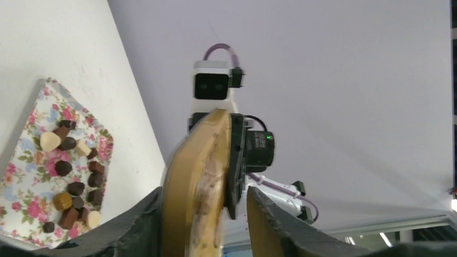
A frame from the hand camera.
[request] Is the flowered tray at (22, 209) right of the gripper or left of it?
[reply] left
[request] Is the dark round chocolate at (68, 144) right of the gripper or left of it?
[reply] left
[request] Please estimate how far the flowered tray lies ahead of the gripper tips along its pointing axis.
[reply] 11.4 centimetres
